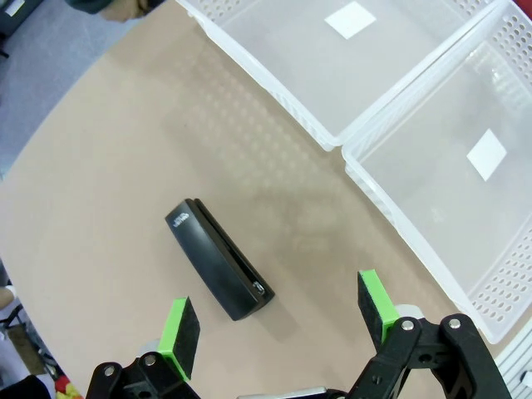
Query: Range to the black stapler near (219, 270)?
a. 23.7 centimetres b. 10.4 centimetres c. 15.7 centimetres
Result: a
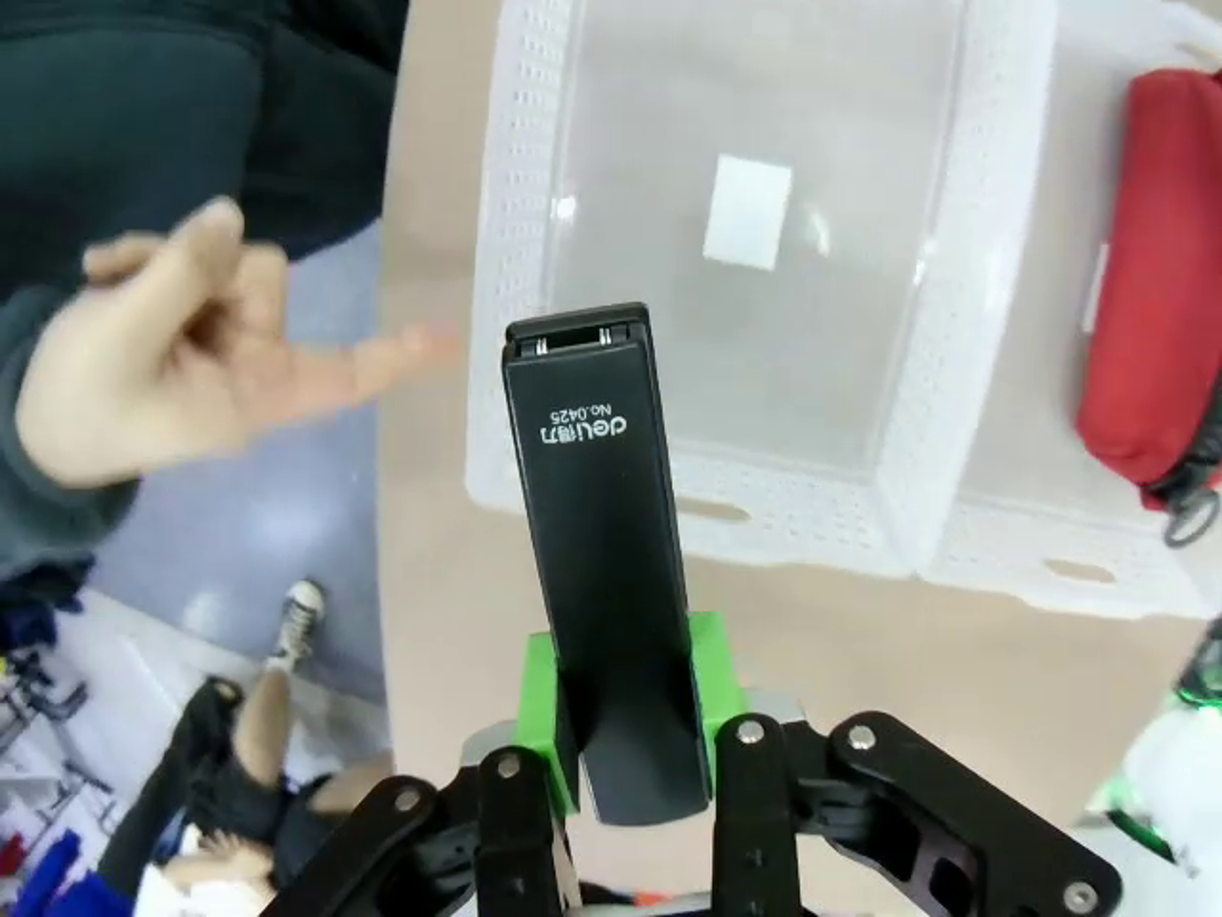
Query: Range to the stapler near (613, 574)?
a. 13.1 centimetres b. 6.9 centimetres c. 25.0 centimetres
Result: a
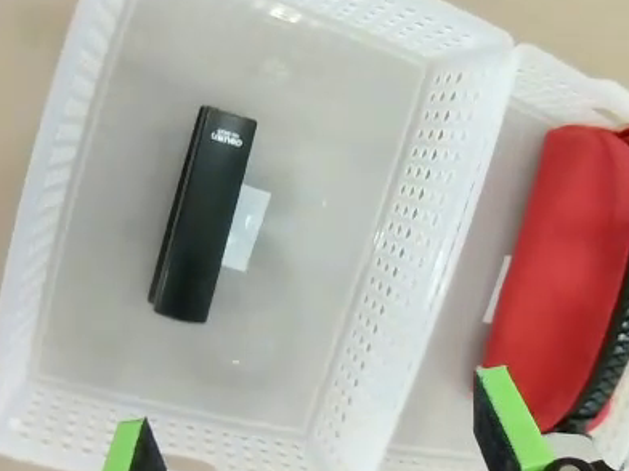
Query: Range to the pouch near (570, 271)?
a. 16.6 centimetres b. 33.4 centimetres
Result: b
